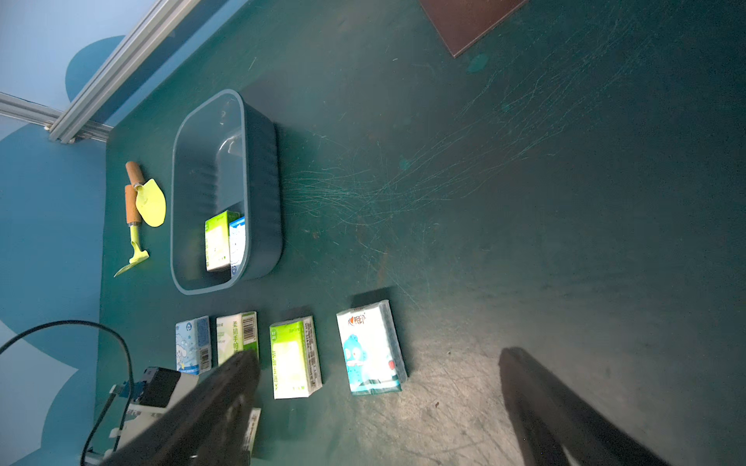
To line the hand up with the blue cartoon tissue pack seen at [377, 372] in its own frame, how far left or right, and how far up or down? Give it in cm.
0.3 cm right; 14.3 cm down.
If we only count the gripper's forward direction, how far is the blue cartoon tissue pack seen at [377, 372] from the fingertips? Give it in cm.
10.0 cm forward.
